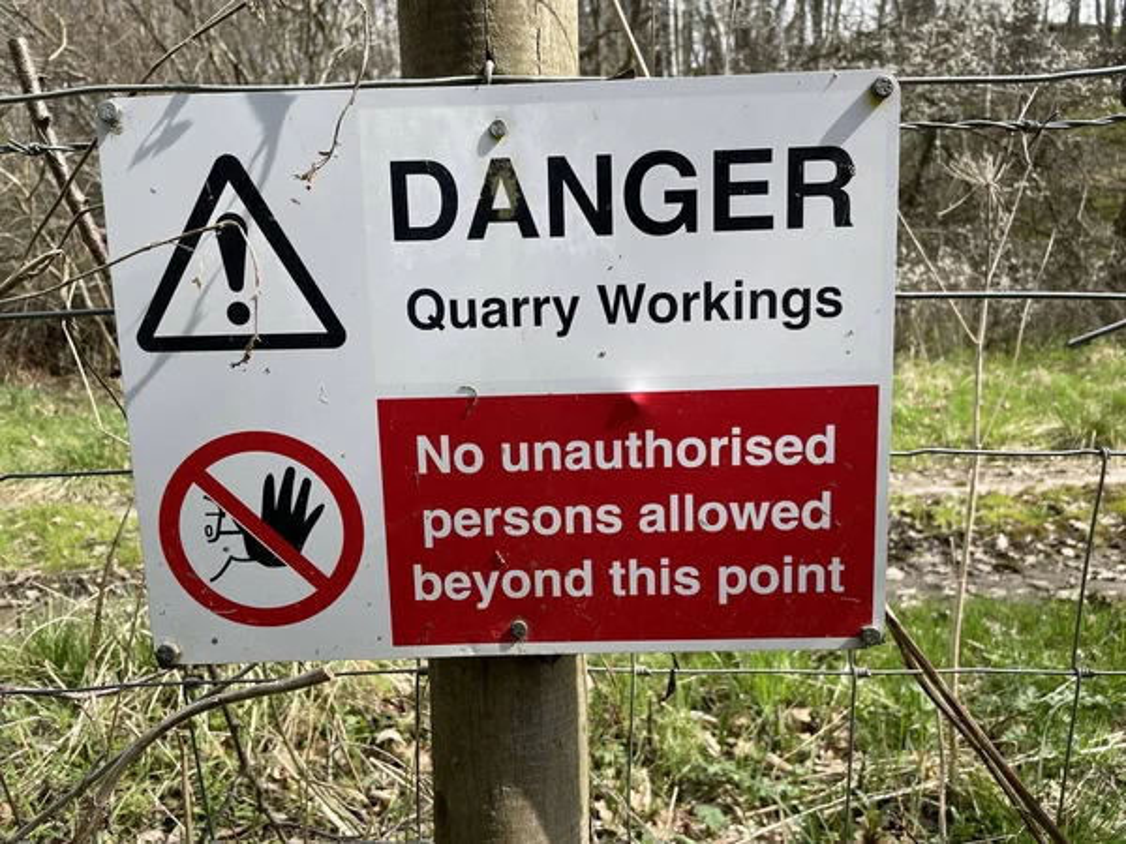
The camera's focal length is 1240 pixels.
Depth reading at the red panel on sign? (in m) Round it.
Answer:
Approximately 0.74 m
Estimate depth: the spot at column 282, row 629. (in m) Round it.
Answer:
Approximately 0.76 m
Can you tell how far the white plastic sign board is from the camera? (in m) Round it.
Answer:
Approximately 0.72 m
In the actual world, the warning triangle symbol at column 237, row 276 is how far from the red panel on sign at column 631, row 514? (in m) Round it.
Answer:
Approximately 0.27 m
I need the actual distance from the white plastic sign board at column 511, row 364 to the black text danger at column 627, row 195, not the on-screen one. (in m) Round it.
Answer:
Approximately 0.12 m
